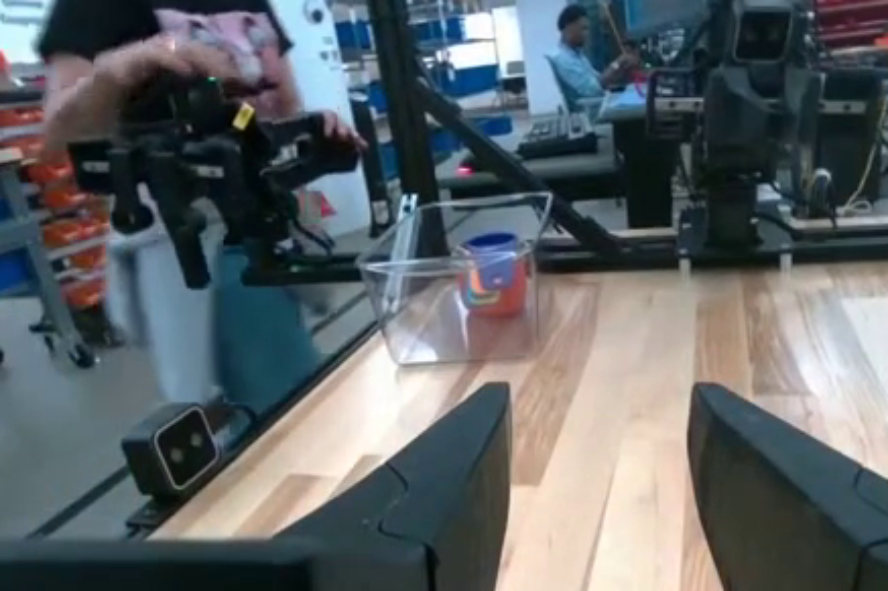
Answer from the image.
- fingertip-to-basket located at (x=448, y=267) distance: 448 mm.
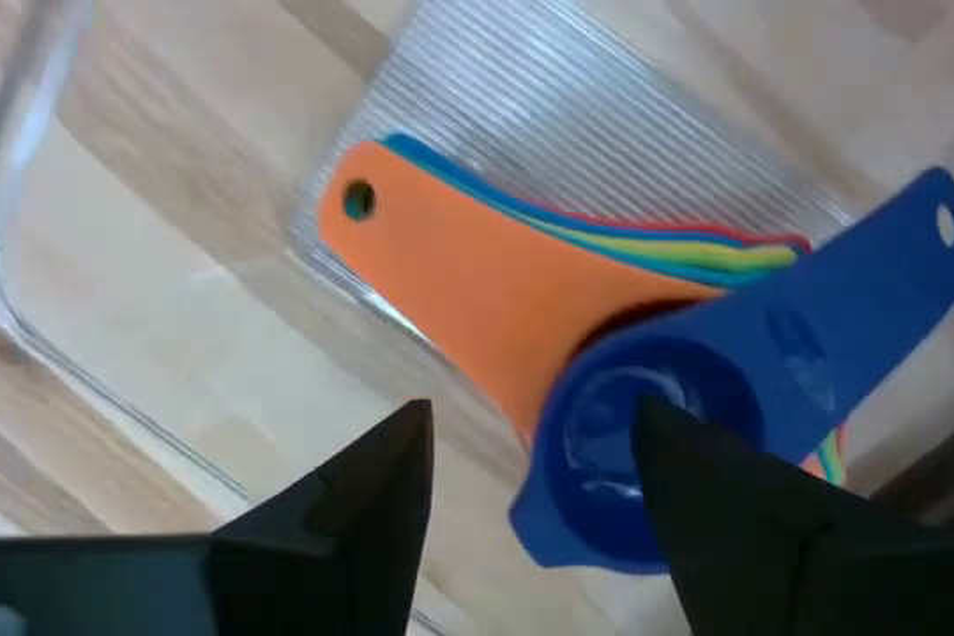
- fingertip-to-dark blue measuring cup distance: 55 mm.
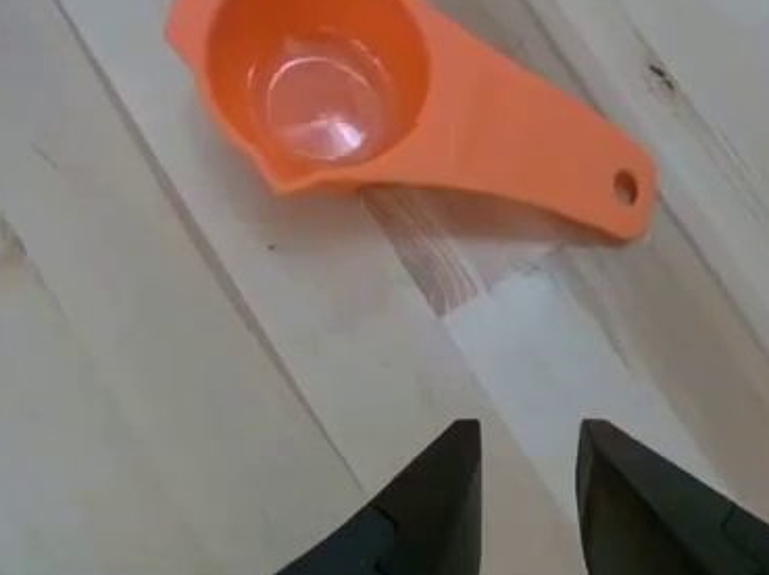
- fingertip-to-small orange-red plastic scoop-cup distance: 129 mm.
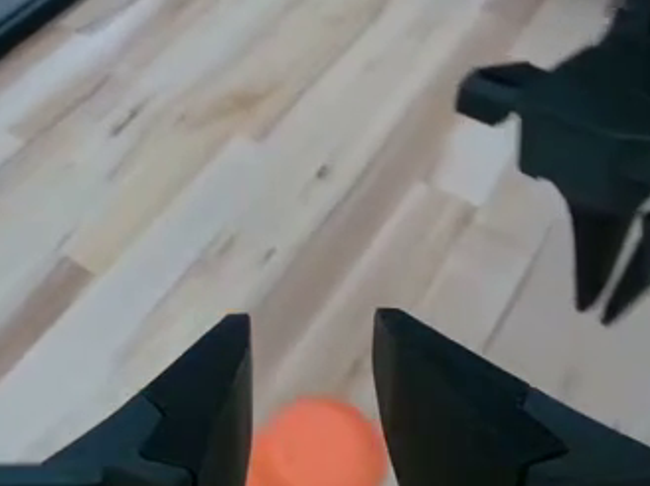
- fingertip-to-small orange-red plastic scoop-cup distance: 227 mm.
